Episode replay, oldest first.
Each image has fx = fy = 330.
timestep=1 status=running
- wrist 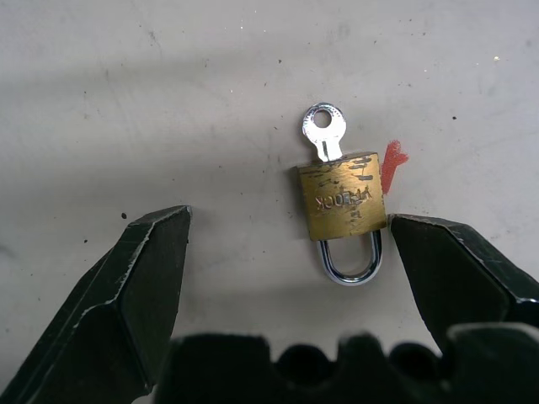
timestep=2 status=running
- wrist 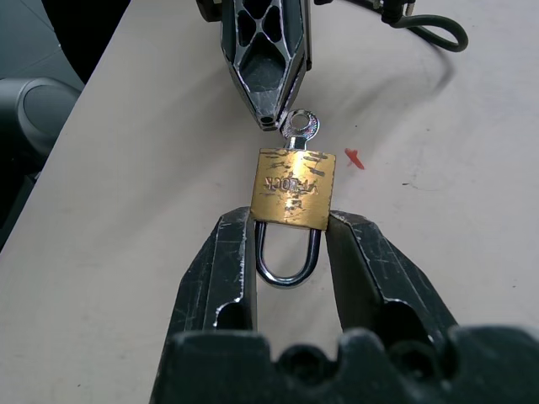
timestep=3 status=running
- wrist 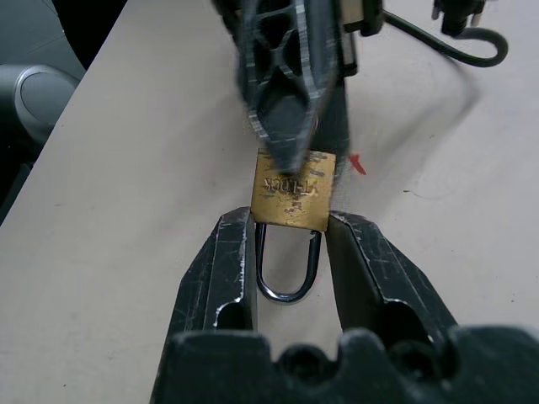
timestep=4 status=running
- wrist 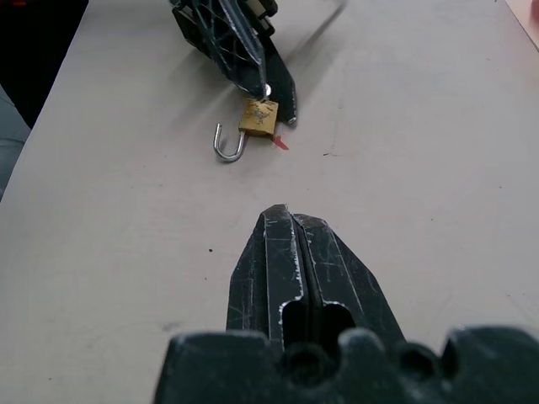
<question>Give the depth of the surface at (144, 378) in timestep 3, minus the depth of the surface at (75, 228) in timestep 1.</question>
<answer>42 millimeters</answer>
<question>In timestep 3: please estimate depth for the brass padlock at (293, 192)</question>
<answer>97 millimeters</answer>
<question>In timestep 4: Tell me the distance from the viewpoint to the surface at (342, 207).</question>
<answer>199 millimeters</answer>
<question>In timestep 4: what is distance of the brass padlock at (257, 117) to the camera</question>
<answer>220 millimeters</answer>
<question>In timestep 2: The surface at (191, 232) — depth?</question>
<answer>179 millimeters</answer>
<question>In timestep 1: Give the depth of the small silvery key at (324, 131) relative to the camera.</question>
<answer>103 millimeters</answer>
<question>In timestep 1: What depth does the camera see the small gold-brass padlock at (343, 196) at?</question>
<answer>97 millimeters</answer>
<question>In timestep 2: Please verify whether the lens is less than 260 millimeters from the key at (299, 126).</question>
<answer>Yes</answer>
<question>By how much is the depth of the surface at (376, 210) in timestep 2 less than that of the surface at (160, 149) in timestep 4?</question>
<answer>39 millimeters</answer>
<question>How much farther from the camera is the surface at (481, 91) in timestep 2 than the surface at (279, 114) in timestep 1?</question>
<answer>118 millimeters</answer>
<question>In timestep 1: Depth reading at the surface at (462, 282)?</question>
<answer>70 millimeters</answer>
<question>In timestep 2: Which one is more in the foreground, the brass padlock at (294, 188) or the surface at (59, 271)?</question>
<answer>The brass padlock at (294, 188)</answer>
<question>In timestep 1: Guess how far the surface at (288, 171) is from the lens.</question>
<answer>107 millimeters</answer>
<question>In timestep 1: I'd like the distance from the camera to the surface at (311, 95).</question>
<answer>105 millimeters</answer>
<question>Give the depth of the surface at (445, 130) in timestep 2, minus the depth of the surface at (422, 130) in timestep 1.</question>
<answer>104 millimeters</answer>
